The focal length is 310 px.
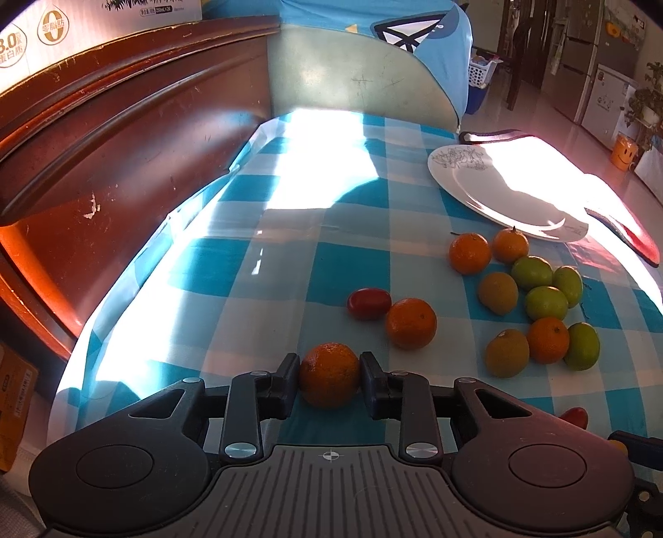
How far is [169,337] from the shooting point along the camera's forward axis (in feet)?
0.592

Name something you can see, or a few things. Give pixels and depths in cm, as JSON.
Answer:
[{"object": "dark wooden headboard", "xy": [124, 137], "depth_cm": 16.0}, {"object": "orange mandarin", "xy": [330, 373], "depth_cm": 13.0}, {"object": "white plate", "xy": [502, 195], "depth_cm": 29.4}, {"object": "blue checked tablecloth", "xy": [290, 257], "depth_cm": 22.8}]

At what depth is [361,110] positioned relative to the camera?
435 mm

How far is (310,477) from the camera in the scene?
52mm

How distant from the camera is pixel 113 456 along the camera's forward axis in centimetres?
4.9

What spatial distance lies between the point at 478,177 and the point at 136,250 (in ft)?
1.162

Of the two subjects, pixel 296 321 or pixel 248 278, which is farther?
pixel 248 278

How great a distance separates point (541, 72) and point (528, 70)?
29.8cm

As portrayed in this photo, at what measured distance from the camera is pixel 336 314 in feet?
0.640

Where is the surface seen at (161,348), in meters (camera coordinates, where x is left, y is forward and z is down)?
(0.110, 0.175, 0.040)

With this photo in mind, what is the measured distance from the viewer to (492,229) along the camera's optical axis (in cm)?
25.6

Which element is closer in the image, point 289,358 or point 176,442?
point 176,442

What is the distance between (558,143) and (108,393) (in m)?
2.317

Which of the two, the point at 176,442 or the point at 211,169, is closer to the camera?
the point at 176,442

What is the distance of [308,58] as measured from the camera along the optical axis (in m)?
0.380

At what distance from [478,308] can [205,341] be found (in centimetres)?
18.4

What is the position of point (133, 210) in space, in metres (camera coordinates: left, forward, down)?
(0.147, 0.190, -0.056)

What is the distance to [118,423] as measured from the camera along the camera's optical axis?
6.1cm
